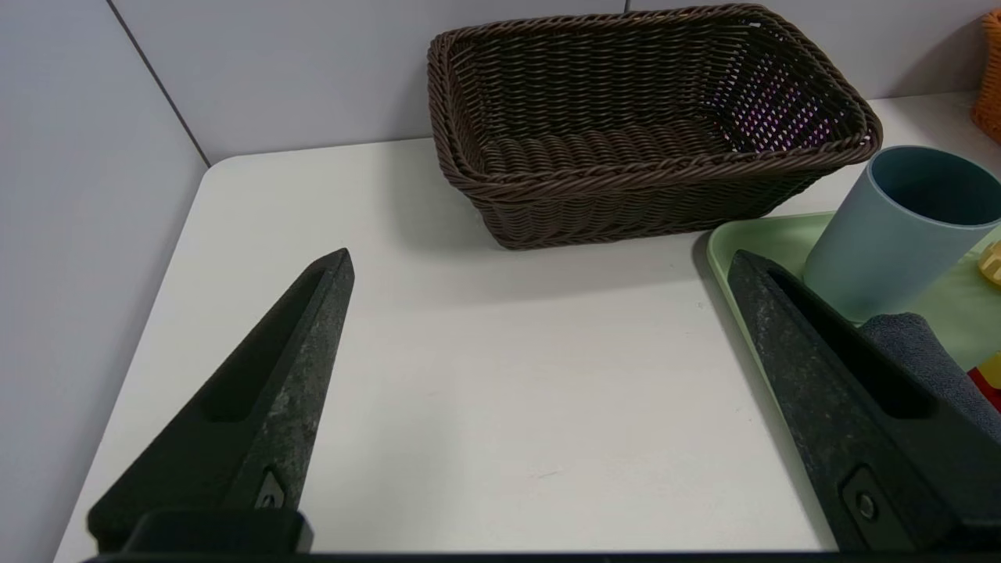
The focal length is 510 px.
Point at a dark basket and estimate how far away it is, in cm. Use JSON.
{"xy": [649, 117], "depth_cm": 48.0}
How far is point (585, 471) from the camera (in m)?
0.296
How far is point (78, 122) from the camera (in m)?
0.338
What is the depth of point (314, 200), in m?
0.449
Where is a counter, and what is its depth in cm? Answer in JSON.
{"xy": [469, 375], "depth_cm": 33.7}
